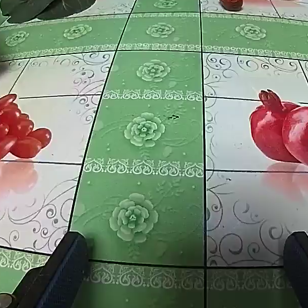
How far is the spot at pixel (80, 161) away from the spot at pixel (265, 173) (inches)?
Close to 3.5 inches.
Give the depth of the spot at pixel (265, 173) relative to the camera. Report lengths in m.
0.140 metres from the camera.
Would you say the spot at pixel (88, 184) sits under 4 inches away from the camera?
no
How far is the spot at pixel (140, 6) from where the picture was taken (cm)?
Depth: 25.6 centimetres.
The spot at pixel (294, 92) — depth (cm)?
17.4 centimetres, roughly.
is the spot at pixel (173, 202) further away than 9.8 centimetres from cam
yes
